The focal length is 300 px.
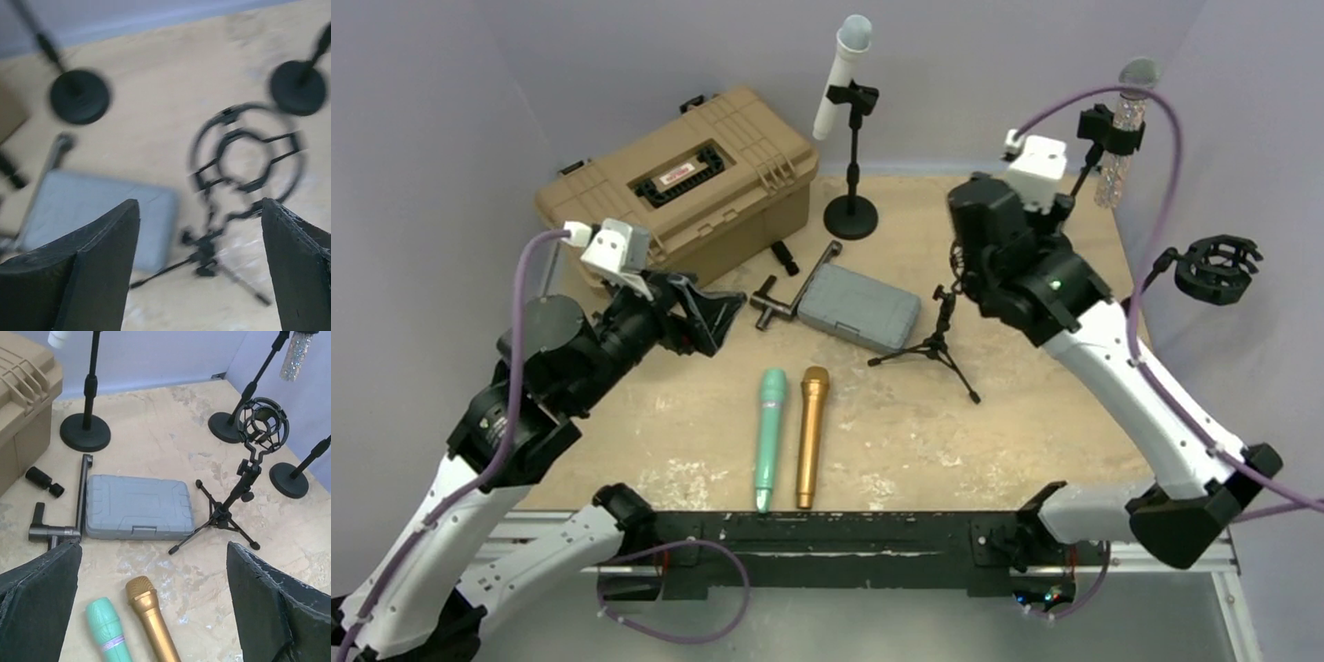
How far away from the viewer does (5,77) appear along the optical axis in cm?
57.7

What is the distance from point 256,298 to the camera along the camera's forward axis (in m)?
0.41

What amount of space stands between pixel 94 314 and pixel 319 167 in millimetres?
464

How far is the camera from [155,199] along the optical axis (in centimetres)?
42.6

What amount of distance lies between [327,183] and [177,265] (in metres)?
0.27

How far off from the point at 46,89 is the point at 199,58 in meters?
0.28

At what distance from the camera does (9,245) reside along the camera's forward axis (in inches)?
17.58

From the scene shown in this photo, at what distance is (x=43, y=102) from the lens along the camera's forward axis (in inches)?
21.74

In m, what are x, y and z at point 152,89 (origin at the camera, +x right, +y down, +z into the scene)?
(-0.022, -0.135, 0.543)

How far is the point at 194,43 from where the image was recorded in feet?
1.87

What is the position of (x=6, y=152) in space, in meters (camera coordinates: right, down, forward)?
(-0.259, -0.022, 0.524)

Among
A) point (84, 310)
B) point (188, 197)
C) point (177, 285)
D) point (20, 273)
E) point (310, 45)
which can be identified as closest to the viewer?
point (20, 273)

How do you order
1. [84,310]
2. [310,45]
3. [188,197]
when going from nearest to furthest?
[84,310] → [188,197] → [310,45]

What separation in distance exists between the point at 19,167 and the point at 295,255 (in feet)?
1.66

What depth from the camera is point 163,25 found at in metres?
0.59

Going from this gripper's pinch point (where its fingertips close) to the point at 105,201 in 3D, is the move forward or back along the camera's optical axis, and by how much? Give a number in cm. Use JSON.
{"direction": "forward", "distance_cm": 28.4}

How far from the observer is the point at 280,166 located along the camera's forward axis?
0.47m

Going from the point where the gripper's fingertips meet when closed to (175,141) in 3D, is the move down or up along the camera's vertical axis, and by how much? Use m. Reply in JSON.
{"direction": "up", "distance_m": 0.068}

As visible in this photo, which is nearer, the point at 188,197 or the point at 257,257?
the point at 257,257

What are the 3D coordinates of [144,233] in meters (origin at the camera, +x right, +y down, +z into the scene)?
(-0.027, 0.092, 0.411)

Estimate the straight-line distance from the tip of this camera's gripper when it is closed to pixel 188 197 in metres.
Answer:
0.33

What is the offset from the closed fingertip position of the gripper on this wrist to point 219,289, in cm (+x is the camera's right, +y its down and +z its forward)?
(6.2, 15.0, 27.6)

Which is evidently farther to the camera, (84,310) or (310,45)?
(310,45)

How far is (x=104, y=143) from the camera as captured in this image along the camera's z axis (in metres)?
0.52

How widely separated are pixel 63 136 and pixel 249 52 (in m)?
0.36

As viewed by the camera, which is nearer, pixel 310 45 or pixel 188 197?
pixel 188 197

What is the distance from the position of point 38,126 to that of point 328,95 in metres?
0.50
